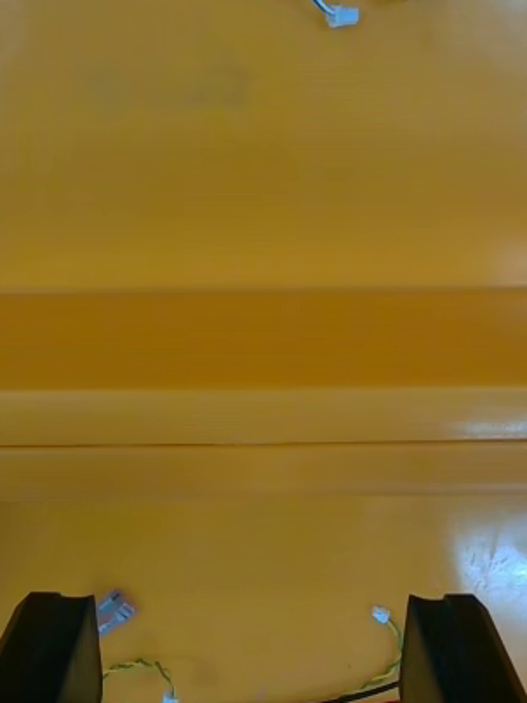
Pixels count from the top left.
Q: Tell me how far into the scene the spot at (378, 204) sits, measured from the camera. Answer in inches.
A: 8.5 in
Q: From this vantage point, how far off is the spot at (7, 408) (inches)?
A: 6.6 in
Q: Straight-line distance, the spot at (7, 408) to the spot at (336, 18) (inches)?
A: 5.6 in
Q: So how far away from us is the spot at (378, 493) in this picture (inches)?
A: 7.1 in
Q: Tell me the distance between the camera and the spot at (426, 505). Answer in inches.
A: 10.2 in
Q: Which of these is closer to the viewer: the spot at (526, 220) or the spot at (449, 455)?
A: the spot at (449, 455)
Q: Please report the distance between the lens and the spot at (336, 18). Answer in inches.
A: 7.6 in
